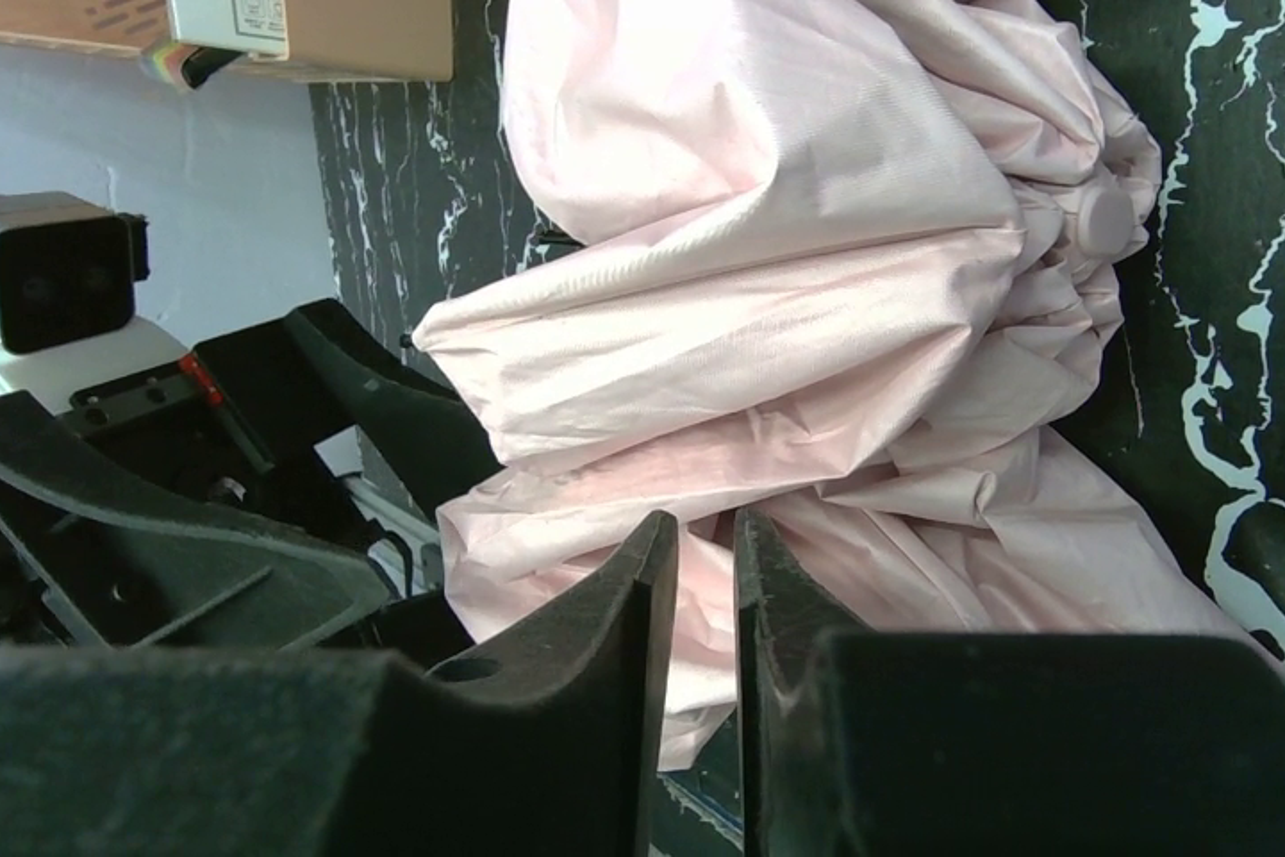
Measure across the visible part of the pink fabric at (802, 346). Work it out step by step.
Physical size ≈ 15.6 cm
Edges: (474, 408), (1118, 288)
Size in pixels = √((1118 − 474)² + (408 − 288)²) = 655 px
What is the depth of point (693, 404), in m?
0.167
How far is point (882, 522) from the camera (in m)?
0.189
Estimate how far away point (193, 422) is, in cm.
26.6
